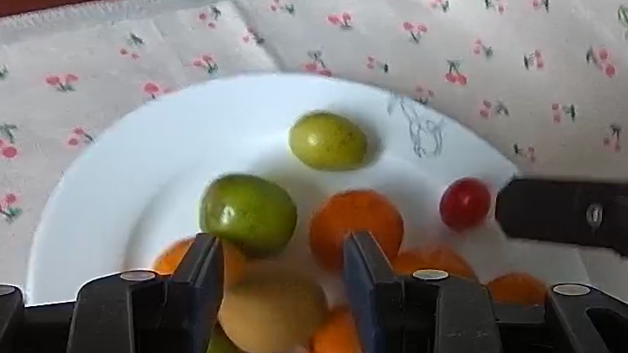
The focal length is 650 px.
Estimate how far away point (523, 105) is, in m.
0.331
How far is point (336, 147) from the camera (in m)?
0.252
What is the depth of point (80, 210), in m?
0.215
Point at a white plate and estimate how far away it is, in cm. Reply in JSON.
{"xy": [129, 195], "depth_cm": 22.8}
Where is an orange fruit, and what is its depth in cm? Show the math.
Position in the image: (356, 211)
Edge pixels: (310, 237), (401, 218)
Size in pixels = √((401 - 310)² + (237 - 218)²) = 93 px
Actual size ≈ 3.3 cm
Depth = focal length · actual size / size in pixels = 650 · 3.3 / 93 = 23.1 cm
